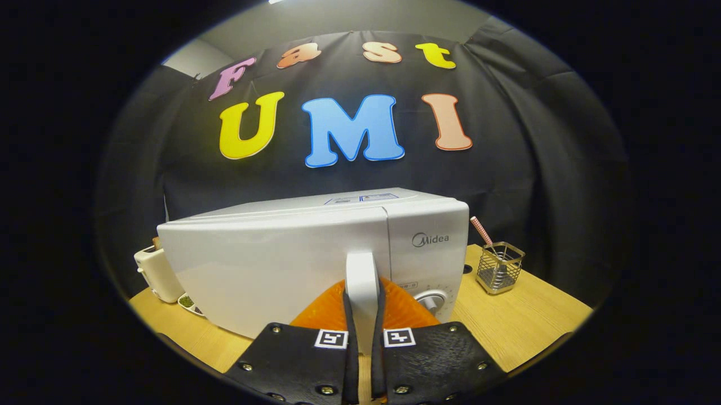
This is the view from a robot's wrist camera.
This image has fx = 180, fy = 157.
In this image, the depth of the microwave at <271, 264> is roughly 13.4 centimetres.
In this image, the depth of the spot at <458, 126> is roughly 55.1 centimetres.
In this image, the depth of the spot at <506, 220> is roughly 55.2 centimetres.
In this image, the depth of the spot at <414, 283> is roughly 14.3 centimetres.
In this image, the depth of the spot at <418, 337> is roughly 6.1 centimetres.
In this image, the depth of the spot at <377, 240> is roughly 13.5 centimetres.
